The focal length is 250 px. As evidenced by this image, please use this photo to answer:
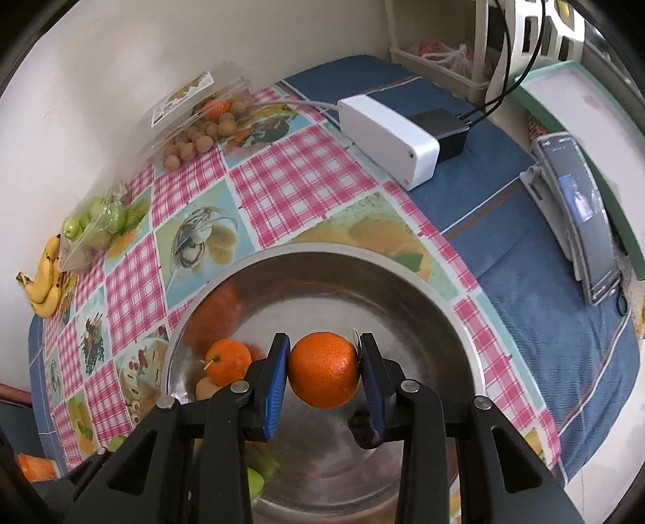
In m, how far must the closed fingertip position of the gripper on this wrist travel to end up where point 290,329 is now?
0.06

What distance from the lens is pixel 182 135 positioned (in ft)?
0.86

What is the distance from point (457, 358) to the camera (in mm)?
130

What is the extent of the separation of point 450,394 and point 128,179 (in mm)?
572

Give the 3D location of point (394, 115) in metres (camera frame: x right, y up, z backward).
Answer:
(0.067, 0.148, -0.185)

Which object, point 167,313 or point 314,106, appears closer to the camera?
point 167,313

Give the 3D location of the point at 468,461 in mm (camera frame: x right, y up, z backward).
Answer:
(46, -57, -50)

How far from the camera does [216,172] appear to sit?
0.882 feet

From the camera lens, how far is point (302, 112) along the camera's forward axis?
0.28m

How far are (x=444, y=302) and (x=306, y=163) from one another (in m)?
0.19

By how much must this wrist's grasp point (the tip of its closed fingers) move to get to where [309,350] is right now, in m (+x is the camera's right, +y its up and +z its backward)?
(-0.006, 0.004, 0.023)

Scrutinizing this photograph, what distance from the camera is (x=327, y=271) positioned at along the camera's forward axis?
0.18 m

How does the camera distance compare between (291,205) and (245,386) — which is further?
(291,205)

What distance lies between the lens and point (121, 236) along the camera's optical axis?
28.7 cm

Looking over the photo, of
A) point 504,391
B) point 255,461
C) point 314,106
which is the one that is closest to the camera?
point 504,391

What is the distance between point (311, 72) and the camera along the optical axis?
334 millimetres

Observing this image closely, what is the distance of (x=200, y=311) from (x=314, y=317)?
0.297 ft

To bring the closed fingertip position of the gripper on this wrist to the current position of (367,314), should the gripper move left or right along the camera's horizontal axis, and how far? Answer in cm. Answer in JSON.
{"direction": "right", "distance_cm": 3.2}

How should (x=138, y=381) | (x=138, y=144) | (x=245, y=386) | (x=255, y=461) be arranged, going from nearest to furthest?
(x=245, y=386) → (x=255, y=461) → (x=138, y=381) → (x=138, y=144)

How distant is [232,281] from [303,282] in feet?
0.18

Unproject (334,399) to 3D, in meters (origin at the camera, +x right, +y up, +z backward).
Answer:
(0.006, -0.055, -0.102)

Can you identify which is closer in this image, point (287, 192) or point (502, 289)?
point (502, 289)

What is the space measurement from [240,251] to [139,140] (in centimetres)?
34.6

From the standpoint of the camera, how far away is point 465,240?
18.2cm

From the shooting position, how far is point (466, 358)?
124 millimetres

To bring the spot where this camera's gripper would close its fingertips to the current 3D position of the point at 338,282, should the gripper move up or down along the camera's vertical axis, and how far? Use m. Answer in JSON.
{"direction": "up", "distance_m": 0.033}

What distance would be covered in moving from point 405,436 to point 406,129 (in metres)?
0.21
